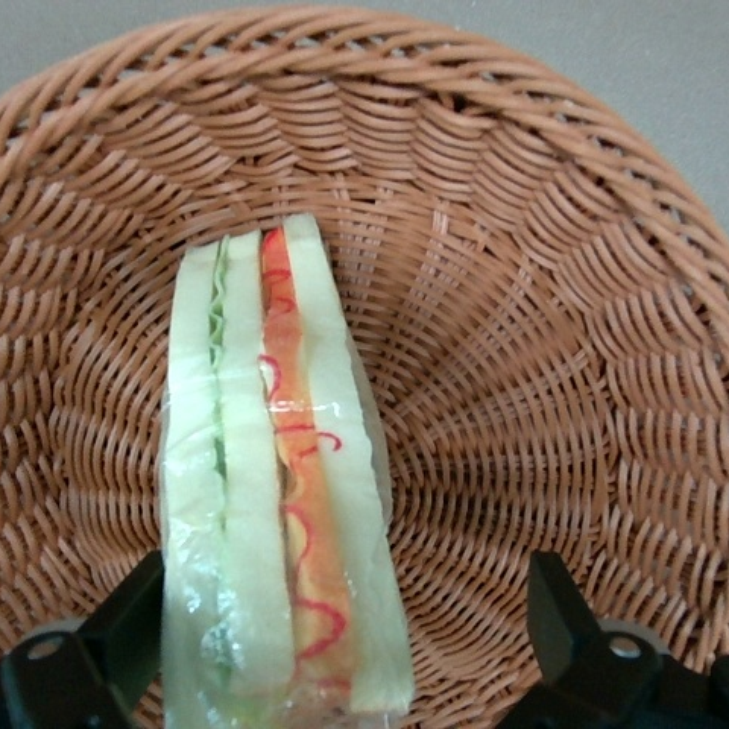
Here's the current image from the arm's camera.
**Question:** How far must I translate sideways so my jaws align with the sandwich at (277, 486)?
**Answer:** Left: 1.7 cm

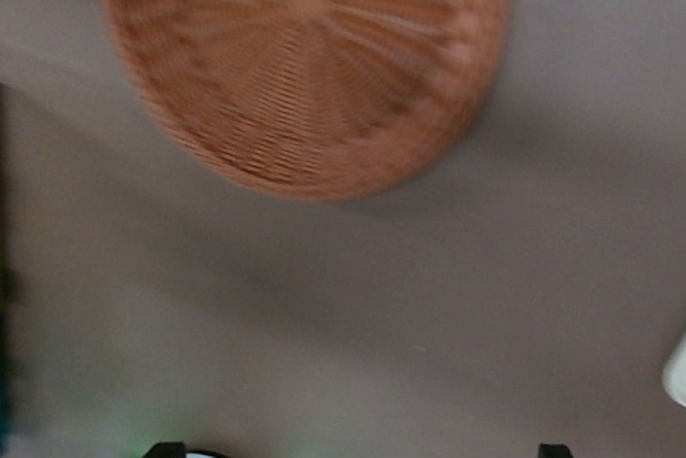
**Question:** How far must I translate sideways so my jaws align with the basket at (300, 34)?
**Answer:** Left: 7.2 cm

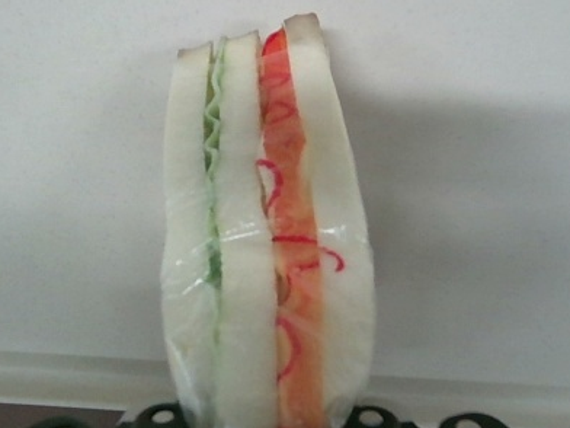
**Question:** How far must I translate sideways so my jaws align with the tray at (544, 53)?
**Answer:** Right: 9.5 cm

